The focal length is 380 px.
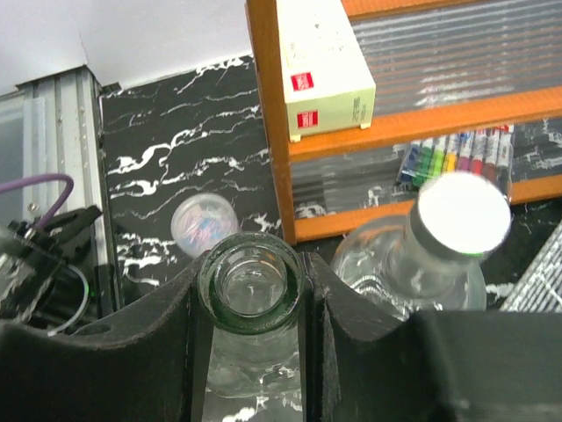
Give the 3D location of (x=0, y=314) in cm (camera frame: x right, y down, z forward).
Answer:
(-18.9, 7.0, 25.3)

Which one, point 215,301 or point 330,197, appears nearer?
point 215,301

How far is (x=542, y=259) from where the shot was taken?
0.338 m

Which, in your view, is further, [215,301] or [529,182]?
[529,182]

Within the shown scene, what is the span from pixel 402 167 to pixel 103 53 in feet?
1.328

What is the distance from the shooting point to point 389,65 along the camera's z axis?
0.286 metres

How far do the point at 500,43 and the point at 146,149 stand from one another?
1.216 feet

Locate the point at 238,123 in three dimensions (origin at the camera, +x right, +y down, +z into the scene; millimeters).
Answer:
(-51, -105, 460)

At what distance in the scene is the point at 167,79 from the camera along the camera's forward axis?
50.3 cm

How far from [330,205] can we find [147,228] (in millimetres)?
195

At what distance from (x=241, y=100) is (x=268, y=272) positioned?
39.3 cm

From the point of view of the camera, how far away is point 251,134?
0.451 metres

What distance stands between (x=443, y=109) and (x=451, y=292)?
128 millimetres

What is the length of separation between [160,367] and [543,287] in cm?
29.1

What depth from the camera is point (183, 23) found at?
0.486 meters

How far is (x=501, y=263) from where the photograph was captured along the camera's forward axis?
0.362 metres

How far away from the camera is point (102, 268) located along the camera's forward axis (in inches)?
15.17

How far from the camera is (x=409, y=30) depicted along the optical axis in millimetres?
299

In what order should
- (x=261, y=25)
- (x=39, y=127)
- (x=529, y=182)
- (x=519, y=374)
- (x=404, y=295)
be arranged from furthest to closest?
(x=39, y=127)
(x=529, y=182)
(x=404, y=295)
(x=261, y=25)
(x=519, y=374)

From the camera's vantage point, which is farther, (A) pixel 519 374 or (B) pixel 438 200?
(B) pixel 438 200

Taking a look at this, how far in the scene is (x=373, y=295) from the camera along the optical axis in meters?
0.203

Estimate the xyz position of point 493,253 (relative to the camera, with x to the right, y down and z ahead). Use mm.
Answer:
(207, 41, 367)

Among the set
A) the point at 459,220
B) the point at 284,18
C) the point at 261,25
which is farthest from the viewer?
the point at 284,18
